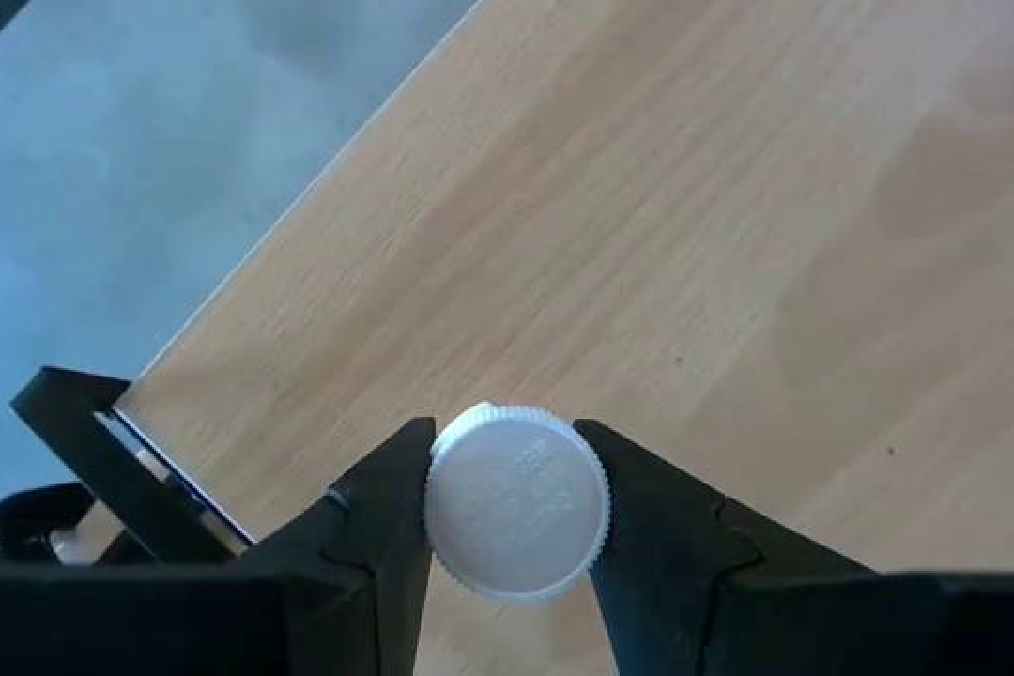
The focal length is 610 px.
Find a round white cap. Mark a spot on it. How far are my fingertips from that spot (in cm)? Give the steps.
Where the fingertips would meet: pixel (514, 449), depth ≈ 11.0 cm
Round white cap: pixel (519, 485), depth ≈ 8.6 cm
Forward = object depth − fingertip depth = 8.6 − 11.0 = -2.4 cm
Right of the fingertips ≈ -0.2 cm
Down from the fingertips ≈ 0.1 cm
Distance = √(forward² + right² + down²) = √((-2.4)² + (-0.2)² + 0.1²) = 2.4 cm
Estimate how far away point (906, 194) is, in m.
0.154
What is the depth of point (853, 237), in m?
0.153
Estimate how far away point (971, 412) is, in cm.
14.6
